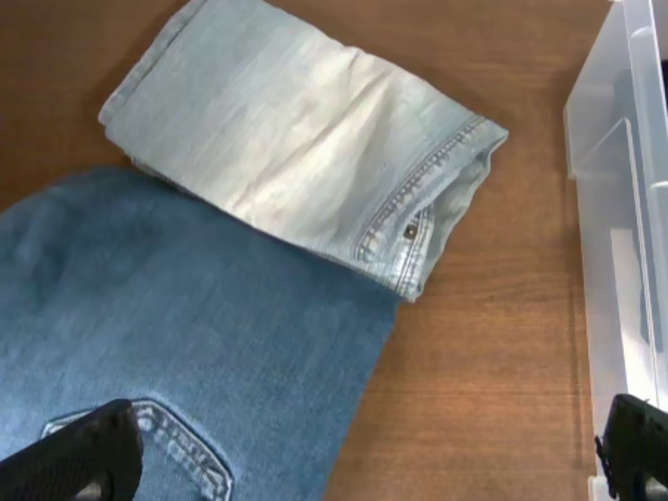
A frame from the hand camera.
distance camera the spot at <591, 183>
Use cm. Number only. 30.8
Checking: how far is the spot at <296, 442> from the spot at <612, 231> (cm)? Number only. 21.8
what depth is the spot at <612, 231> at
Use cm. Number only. 27.1
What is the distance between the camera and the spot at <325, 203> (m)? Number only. 0.319
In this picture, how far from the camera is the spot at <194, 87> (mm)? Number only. 338
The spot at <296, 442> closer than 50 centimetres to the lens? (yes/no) Yes
